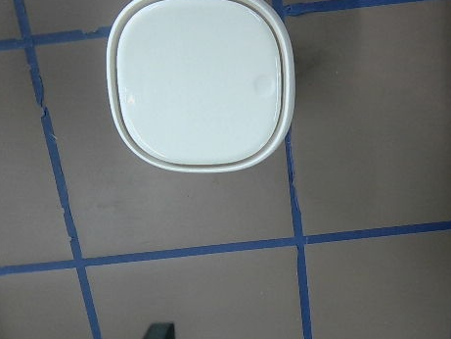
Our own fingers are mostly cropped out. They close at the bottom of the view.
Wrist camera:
From the fingertips, how would one move along the gripper's axes to arrive at the lid seen at (202, 79), in cm? Digits only. Use signs: + is right and up and forward. -> -6, 10, 16
